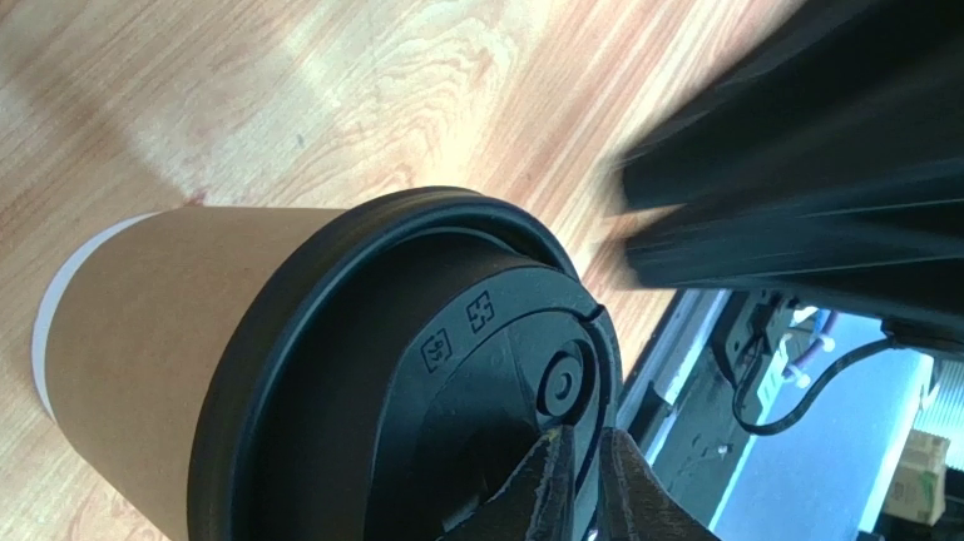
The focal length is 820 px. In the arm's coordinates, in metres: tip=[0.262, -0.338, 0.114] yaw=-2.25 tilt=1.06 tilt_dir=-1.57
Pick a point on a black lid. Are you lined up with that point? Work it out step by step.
Black lid: pixel (420, 348)
Going straight down, the gripper lands at: (244, 345)
Error right in the picture ≈ -0.035 m (measured parallel to the ground, though from here the point appears right of the landing spot)
Error up in the picture ≈ 0.028 m
Picture right, in the arm's axes = (cos(yaw), sin(yaw)) = (cos(-2.25), sin(-2.25)) = (-0.628, -0.778)
Picture up, in the arm's axes = (-sin(yaw), cos(yaw)) = (0.778, -0.628)
Move = error right * picture right + error up * picture up = -0.035 * (-0.628, -0.778) + 0.028 * (0.778, -0.628) = (0.044, 0.010) m
Target = tip + move = (0.262, -0.338) + (0.044, 0.010) = (0.306, -0.328) m
Distance to move = sqrt(0.044^2 + 0.010^2) = 0.045 m
Lined up (within 0.02 m)? 0.045 >= 0.02, so no
